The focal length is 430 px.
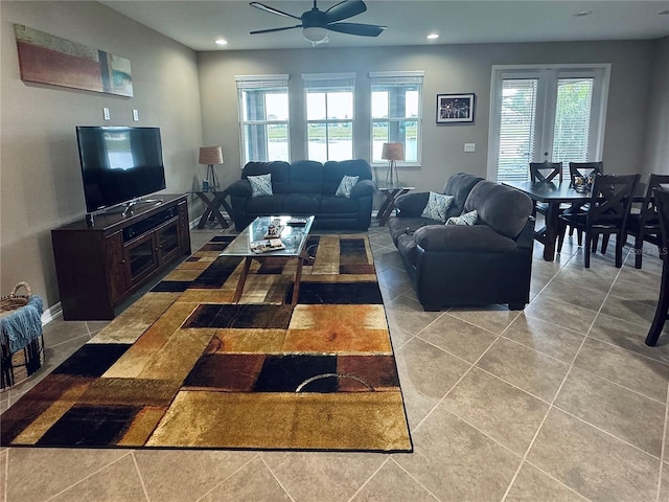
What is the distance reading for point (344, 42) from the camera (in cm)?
640

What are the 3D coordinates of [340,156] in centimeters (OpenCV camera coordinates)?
(10, -157, 720)

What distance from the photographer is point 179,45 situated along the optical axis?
20.4 feet

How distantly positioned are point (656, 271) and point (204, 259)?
189 inches

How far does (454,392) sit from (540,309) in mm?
1567

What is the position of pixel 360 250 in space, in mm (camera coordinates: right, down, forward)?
(309, -6, 5250)

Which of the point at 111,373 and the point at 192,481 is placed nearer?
the point at 192,481

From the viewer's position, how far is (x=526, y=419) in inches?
85.5

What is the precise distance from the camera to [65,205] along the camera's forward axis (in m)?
3.66

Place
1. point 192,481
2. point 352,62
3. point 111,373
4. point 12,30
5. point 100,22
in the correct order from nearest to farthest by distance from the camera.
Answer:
1. point 192,481
2. point 111,373
3. point 12,30
4. point 100,22
5. point 352,62

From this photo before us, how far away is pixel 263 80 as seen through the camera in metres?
6.94

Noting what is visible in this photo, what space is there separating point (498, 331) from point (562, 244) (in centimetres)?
281

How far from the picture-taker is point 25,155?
3215mm

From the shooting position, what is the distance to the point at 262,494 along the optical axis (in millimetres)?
1746

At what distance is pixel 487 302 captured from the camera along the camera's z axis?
3.49 meters

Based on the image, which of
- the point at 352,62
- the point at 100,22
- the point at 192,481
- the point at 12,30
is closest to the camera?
the point at 192,481

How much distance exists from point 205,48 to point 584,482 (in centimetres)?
702

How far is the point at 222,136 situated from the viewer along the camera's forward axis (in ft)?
23.6

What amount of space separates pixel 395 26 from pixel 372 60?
131cm

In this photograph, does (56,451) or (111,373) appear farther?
(111,373)

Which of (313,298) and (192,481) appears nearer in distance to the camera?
(192,481)

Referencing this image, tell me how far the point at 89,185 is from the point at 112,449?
228 centimetres

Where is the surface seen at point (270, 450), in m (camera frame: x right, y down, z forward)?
(-0.29, 0.90, 1.97)
